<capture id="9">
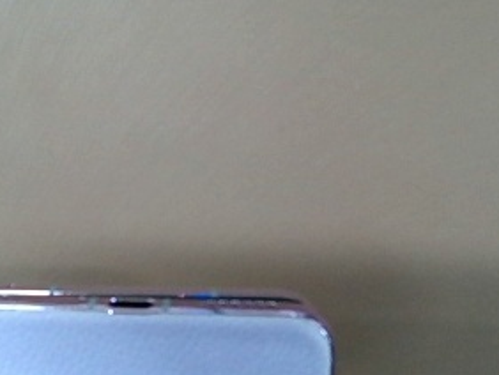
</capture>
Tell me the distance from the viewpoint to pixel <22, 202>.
Somewhere near 7.1 inches.
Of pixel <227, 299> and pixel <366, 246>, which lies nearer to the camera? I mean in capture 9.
Pixel <227, 299> is the nearer one.
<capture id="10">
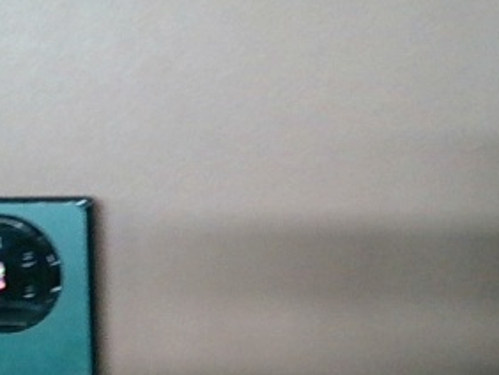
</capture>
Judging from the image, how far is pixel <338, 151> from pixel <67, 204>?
About 4.3 inches.
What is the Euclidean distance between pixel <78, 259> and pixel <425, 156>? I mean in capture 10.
About 5.6 inches, straight-line.
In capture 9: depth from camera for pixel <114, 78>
I'd say 7.2 inches.
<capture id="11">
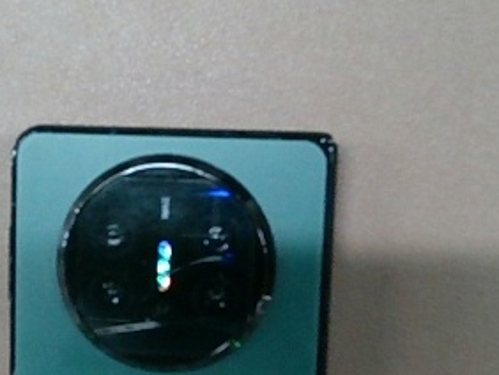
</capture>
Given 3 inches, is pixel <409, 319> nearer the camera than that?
No
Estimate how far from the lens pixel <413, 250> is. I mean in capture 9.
Around 7.4 inches.
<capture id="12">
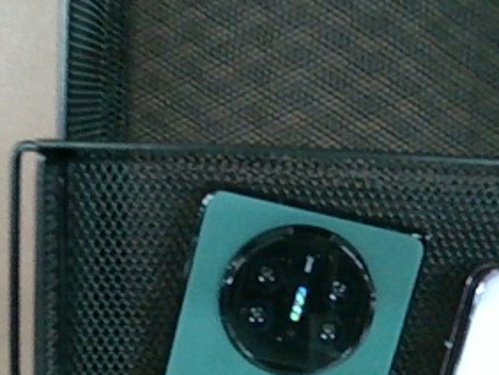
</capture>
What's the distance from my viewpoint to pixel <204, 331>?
Around 8.3 inches.
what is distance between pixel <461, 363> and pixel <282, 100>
My estimate is 6.6 inches.
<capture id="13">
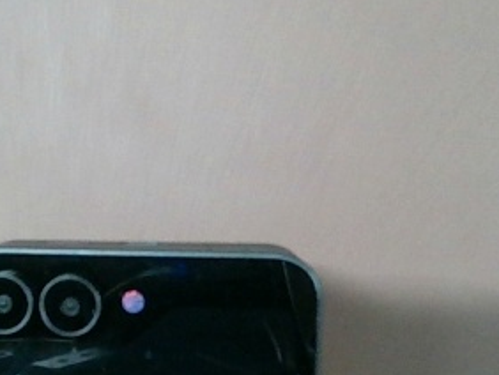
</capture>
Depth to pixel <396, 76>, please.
About 7.0 inches.
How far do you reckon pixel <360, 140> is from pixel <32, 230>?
~3.5 inches
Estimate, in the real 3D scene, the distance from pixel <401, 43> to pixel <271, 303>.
They're about 3.2 inches apart.
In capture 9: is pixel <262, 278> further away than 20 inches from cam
No
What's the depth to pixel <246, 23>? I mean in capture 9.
Somewhere near 7.2 inches.
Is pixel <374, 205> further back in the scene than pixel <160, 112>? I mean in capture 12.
No
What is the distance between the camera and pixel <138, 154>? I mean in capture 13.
7.0 inches, roughly.
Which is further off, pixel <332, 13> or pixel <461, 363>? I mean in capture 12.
Pixel <332, 13> is further.
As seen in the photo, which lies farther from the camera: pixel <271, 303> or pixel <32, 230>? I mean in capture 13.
My answer is pixel <32, 230>.
